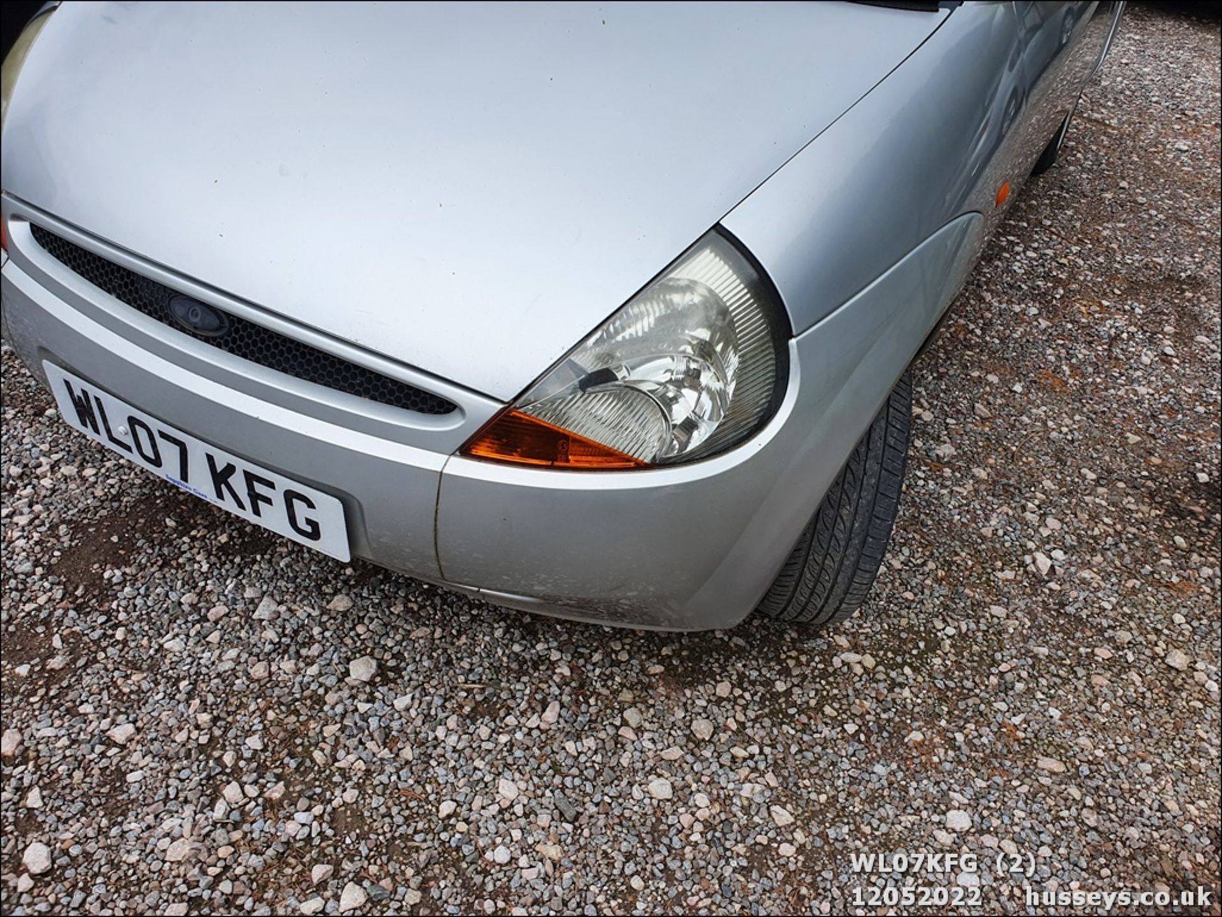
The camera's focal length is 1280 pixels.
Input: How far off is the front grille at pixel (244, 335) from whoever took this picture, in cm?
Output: about 163.5 cm
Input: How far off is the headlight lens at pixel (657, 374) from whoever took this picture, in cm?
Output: about 157.2 cm
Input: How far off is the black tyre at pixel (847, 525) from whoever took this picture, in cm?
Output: about 189.6 cm
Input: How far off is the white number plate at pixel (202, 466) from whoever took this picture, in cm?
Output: about 173.4 cm
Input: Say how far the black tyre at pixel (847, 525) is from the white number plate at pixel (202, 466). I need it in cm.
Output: about 92.6 cm
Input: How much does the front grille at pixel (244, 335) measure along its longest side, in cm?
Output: about 57.3 cm
